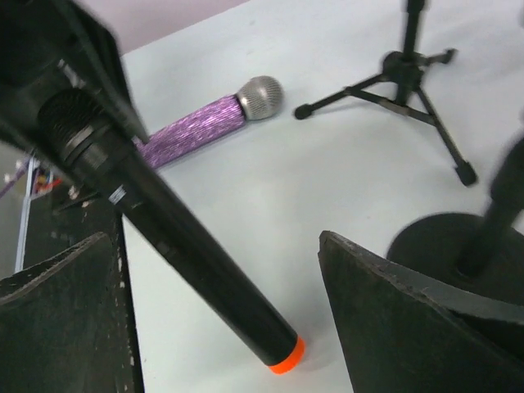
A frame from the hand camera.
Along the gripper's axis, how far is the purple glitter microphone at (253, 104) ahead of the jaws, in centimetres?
Close to 26.6 cm.
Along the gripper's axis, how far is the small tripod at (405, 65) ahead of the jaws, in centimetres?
Close to 22.6 cm.
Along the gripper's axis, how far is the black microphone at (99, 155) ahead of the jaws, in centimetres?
Close to 7.4 cm.
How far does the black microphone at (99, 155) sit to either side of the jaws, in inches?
Probably 2.8 in left.
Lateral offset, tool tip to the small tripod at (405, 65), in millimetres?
Something like 179 mm right.
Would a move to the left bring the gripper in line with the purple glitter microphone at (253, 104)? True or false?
false
